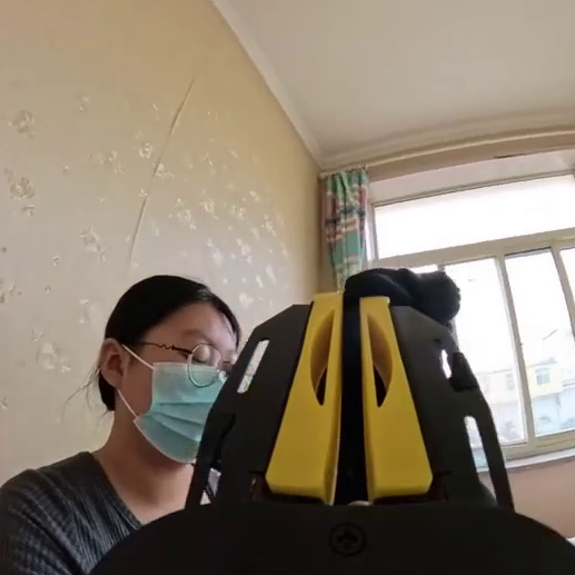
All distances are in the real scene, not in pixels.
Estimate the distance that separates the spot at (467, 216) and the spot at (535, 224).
The distance is about 553 millimeters.
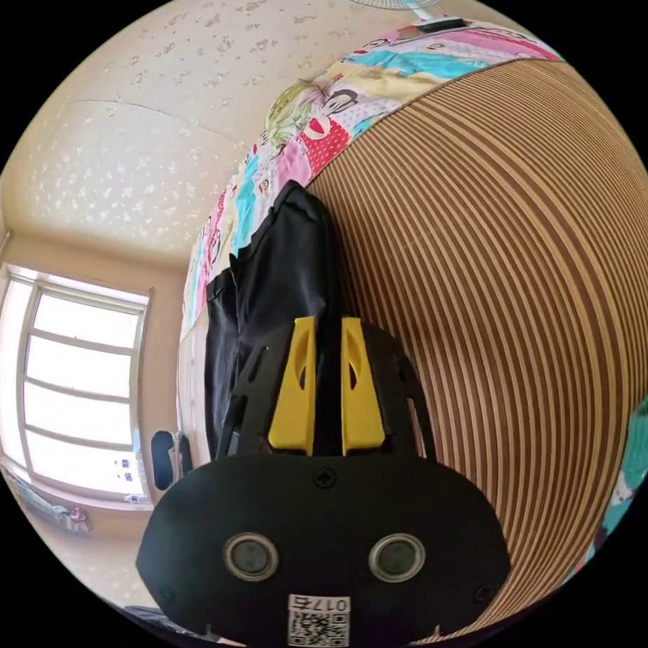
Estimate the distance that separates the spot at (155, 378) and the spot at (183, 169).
The distance is about 1559 millimeters.
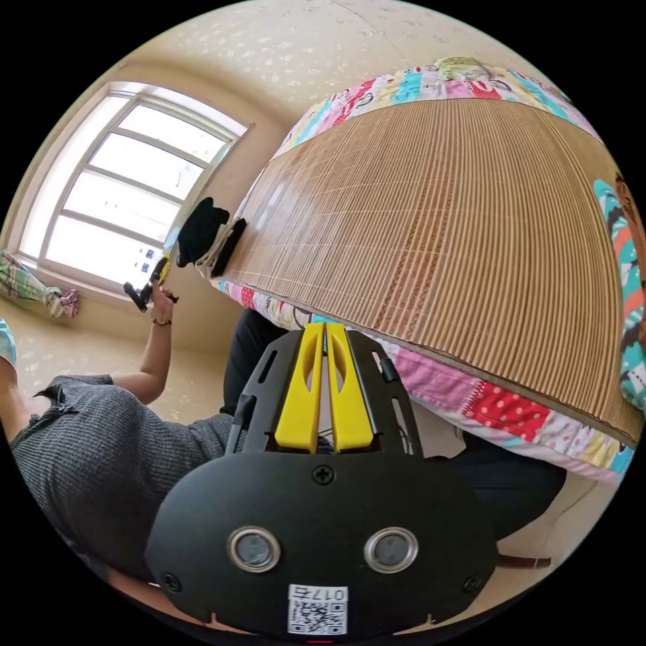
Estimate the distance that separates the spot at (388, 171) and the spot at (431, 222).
The distance is about 202 millimeters.
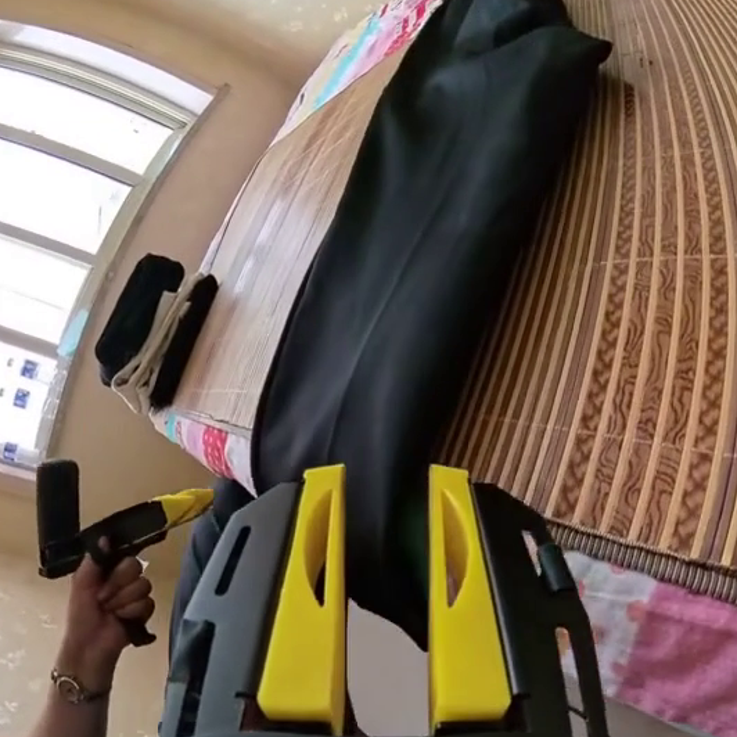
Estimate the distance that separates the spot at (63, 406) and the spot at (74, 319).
The distance is about 368 millimeters.
